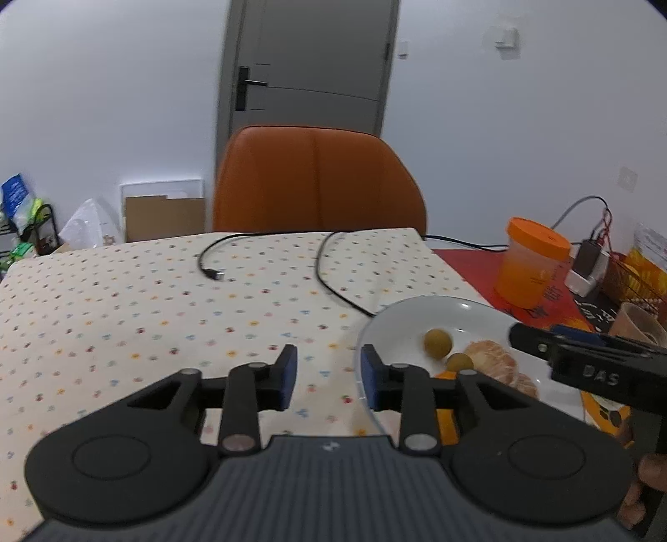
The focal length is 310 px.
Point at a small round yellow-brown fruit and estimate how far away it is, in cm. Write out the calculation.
Pixel: (436, 339)
Opposite edges: (437, 328), (437, 360)
Size in pixels = 360 - 328 = 32 px
Physical size ≈ 2.8 cm
Depth = focal length * physical size / size in pixels = 310 * 2.8 / 32 = 27.1 cm
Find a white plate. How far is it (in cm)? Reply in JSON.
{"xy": [397, 330], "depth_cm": 25.6}
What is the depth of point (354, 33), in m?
1.211
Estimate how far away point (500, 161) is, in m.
0.855
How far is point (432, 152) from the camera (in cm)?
117.7
